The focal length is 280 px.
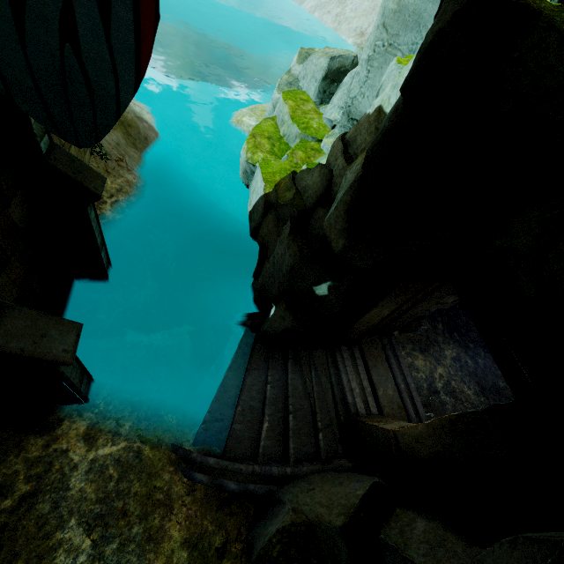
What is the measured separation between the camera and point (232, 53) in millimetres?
32719

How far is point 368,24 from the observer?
33562 millimetres

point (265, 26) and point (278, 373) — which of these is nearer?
point (278, 373)

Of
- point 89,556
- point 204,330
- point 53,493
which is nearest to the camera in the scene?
point 89,556

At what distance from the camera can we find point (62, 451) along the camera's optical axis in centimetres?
561

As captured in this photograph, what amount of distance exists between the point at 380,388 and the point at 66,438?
6.88 m

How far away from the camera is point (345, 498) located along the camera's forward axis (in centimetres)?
463

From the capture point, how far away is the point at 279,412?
696 centimetres

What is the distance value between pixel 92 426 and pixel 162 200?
7.91 m

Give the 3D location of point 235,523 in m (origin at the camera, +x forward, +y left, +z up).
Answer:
(5.50, 0.90, -4.72)

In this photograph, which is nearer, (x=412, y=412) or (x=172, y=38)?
(x=412, y=412)

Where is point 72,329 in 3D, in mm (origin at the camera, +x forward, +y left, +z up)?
(4551, 3378, -761)

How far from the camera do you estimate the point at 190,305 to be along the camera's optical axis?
358 inches

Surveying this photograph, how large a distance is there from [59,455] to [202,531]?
3171mm

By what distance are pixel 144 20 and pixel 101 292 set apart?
782 cm

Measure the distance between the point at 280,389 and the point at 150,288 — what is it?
5.13 meters

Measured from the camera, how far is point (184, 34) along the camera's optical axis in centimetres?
3128

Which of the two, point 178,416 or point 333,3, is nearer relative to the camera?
point 178,416

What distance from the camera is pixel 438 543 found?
12.1 feet

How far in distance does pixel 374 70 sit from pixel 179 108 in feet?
35.4

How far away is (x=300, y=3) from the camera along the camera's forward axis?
122 ft

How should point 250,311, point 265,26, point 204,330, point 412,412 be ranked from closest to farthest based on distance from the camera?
point 412,412 → point 204,330 → point 250,311 → point 265,26

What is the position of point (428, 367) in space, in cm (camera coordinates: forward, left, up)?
(765, -398, -231)
